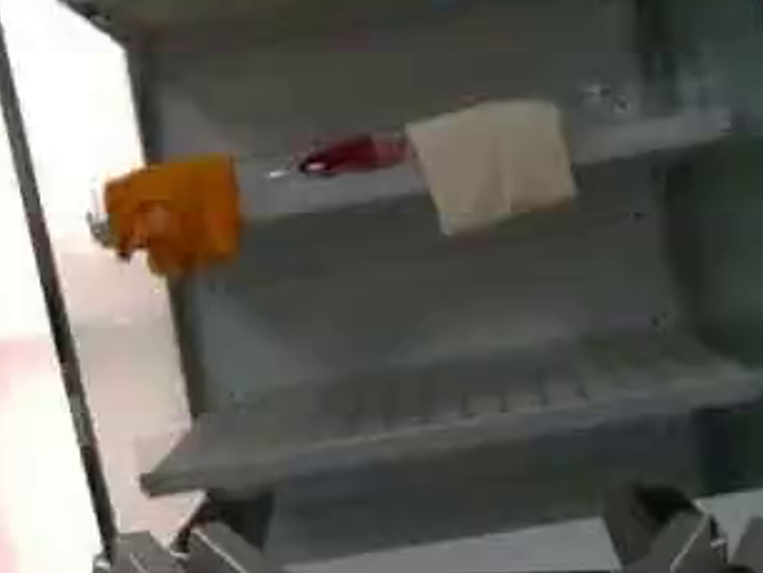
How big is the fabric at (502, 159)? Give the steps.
True size ≈ 19.2 cm
Opposite edges: (426, 181), (564, 143)
Size in pixels = √((564 - 426)² + (181 - 143)²) = 143 px
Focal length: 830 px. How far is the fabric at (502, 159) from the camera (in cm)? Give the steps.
Distance = focal length · true size / size in pixels = 830 · 19.2 / 143 = 111.4 cm
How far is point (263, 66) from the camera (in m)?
1.50
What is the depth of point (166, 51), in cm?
150.0
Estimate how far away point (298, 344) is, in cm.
154.3
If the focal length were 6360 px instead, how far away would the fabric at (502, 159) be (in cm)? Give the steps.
Distance = focal length · true size / size in pixels = 6360 · 19.2 / 143 = 853.9 cm
